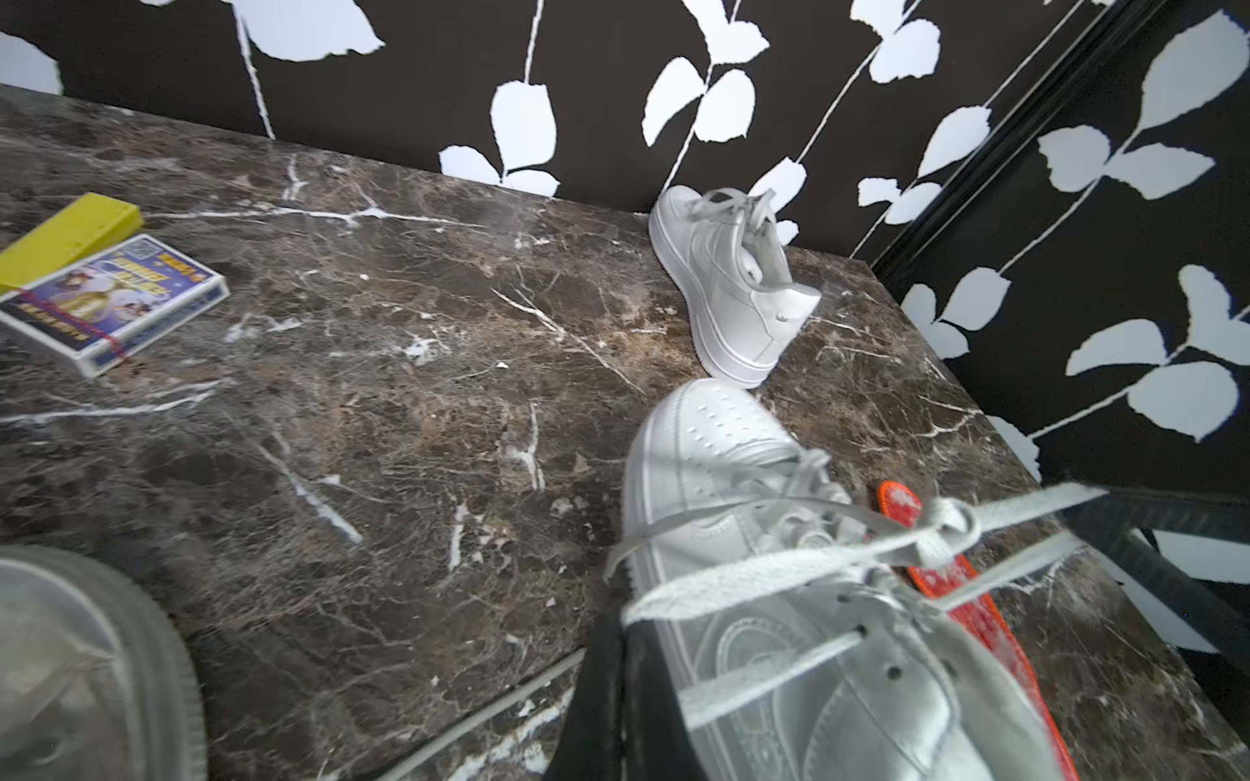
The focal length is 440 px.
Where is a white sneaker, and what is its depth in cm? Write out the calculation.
Position in the image: (713, 239)
Endpoints: (706, 195), (775, 365)
Span in pixels = √((775 - 706)² + (365 - 195)²) = 183 px
Actual span ≈ 18.7 cm
Depth = focal length × actual span / span in pixels = 440 × 18.7 / 183 = 45.0 cm
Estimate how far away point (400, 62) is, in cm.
41.7
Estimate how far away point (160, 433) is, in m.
0.249
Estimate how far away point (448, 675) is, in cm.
23.1
